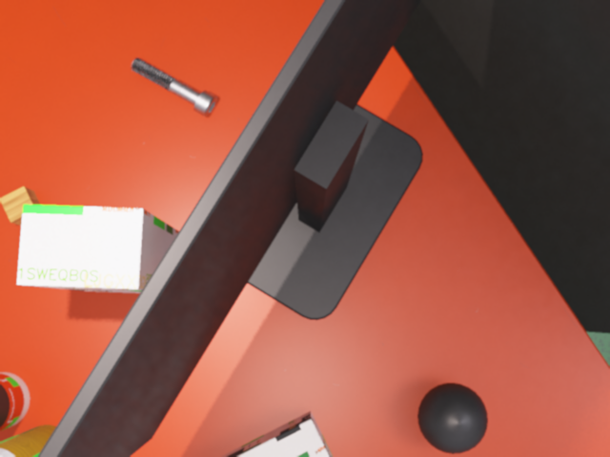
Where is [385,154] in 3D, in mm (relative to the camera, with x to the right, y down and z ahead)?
(84, -77, 761)

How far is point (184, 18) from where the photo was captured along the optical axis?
0.79m

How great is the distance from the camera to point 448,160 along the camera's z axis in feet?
2.53

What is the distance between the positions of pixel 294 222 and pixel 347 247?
6.0 cm

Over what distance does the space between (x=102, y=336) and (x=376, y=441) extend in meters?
0.30

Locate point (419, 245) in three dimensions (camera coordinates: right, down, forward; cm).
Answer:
(11.9, 1.7, 76.0)

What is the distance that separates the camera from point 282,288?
74.5 centimetres

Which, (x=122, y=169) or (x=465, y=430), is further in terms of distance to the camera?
(x=122, y=169)

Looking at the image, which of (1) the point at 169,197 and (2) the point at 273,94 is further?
(1) the point at 169,197

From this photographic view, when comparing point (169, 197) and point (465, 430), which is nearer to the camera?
point (465, 430)

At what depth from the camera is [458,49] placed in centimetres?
110.4

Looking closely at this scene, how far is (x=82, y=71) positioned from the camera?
2.564 ft

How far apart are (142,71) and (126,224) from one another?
0.816ft

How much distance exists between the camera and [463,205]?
76.4cm

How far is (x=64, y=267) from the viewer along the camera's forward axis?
1.877ft

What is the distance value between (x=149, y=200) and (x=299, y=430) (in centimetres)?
28.2

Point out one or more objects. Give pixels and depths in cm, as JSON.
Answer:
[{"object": "box", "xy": [91, 248], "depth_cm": 57.4}, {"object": "monitor", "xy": [250, 221], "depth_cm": 44.0}]

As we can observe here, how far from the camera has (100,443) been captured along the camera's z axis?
384 mm
